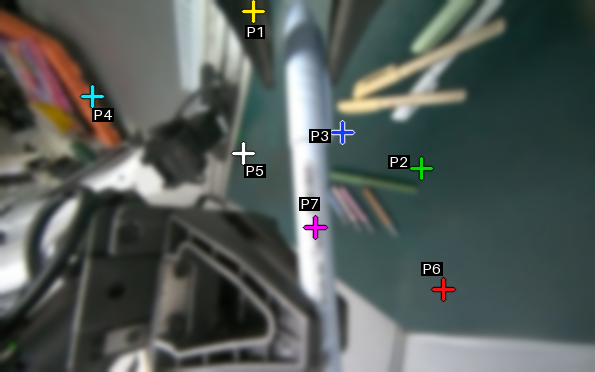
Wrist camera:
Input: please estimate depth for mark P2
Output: Roughly 29.4 cm from the viewpoint.
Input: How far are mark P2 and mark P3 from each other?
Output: Straight line: 12.1 cm.
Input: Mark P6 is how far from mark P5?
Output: 51.2 cm
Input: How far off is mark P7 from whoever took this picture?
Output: The depth is 6.3 cm.
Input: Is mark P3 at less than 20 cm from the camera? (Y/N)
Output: N
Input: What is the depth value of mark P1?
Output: Roughly 6.3 cm from the viewpoint.
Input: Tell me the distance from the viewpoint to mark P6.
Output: 44.8 cm.
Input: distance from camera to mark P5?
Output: It's roughly 45.5 cm from the lens.
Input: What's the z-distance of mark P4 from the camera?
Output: It's 52.0 cm away.
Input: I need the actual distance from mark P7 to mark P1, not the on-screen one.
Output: About 6.4 cm apart.
